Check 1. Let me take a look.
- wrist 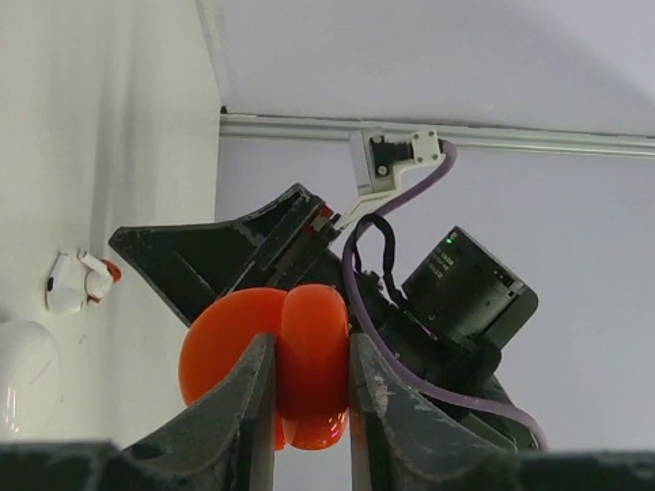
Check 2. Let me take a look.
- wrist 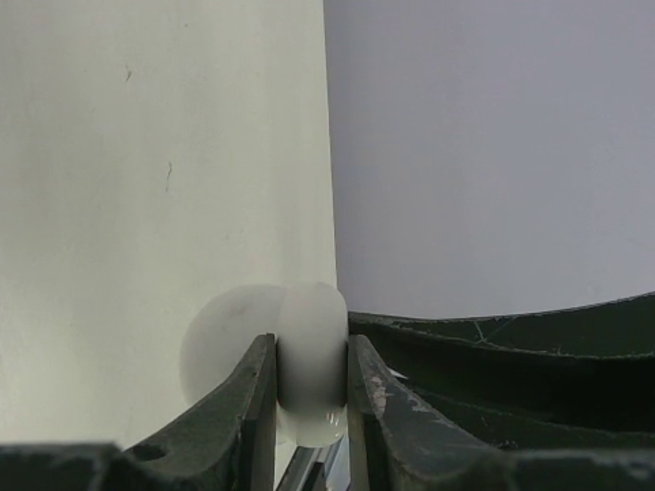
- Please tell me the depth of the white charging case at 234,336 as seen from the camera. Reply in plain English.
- About 0.154m from the camera.
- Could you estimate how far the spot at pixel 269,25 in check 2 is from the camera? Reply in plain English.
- Maybe 0.444m.
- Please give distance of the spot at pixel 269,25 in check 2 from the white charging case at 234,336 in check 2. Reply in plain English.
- roughly 0.357m
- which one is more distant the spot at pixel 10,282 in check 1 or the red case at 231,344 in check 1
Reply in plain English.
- Farther: the spot at pixel 10,282 in check 1
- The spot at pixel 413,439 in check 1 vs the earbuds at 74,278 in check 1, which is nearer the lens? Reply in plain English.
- Pretty sure it's the spot at pixel 413,439 in check 1.
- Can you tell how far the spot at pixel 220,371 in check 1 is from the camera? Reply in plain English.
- It's about 0.151m away.
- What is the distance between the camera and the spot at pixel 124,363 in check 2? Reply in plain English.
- The spot at pixel 124,363 in check 2 sits about 0.261m away.
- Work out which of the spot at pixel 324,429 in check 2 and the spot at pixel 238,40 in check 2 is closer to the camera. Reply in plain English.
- The spot at pixel 324,429 in check 2 is in front.
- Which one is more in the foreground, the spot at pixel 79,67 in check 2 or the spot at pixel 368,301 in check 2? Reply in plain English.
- I'd say the spot at pixel 79,67 in check 2.
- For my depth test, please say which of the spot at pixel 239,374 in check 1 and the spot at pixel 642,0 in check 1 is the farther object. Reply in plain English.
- The spot at pixel 642,0 in check 1.
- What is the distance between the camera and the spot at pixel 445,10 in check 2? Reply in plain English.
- The camera is 0.626m from the spot at pixel 445,10 in check 2.
